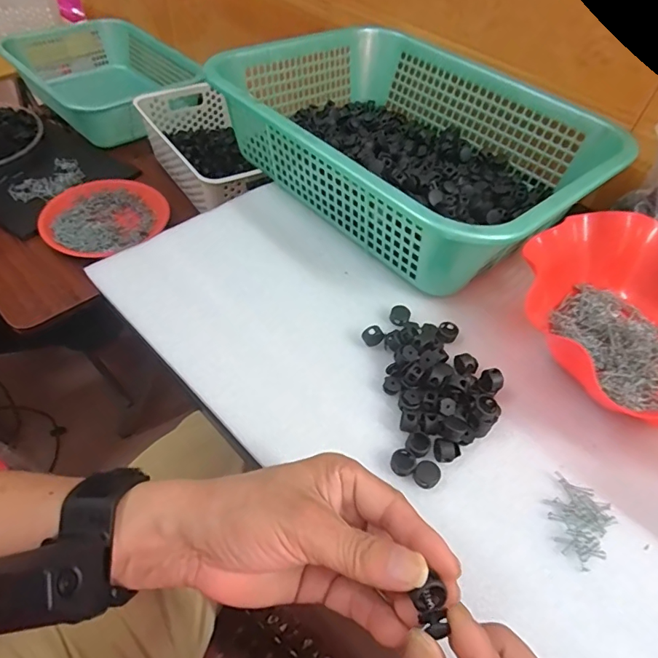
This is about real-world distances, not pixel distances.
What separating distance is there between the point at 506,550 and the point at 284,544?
6.33 inches

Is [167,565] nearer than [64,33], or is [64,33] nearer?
[167,565]

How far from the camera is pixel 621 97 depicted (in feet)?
1.613

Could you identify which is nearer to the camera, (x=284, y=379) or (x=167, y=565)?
(x=167, y=565)

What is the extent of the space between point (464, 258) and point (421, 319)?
65mm

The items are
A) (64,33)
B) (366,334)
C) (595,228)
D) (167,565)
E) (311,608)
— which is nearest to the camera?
(167,565)

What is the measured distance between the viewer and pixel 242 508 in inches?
9.00

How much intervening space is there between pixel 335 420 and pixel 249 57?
17.13 inches

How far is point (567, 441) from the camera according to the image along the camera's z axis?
13.78 inches

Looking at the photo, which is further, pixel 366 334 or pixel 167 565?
pixel 366 334

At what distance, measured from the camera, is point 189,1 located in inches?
43.69

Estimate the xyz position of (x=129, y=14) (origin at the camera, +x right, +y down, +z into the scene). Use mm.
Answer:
(-510, -804, 1184)

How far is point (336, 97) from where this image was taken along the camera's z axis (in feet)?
2.088

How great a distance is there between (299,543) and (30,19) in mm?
1552

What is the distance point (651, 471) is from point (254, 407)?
0.296 meters

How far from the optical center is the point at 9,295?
668 millimetres

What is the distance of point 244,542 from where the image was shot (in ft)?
0.723

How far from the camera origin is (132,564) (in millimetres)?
244

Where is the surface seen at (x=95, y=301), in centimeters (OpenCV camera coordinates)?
(-34.9, -4.1, 69.2)

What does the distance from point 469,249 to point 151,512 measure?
1.012 ft

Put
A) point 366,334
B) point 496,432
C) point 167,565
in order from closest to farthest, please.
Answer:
point 167,565 < point 496,432 < point 366,334

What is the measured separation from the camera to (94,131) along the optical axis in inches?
34.87

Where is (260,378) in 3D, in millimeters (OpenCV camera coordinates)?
(-54, 39, 367)
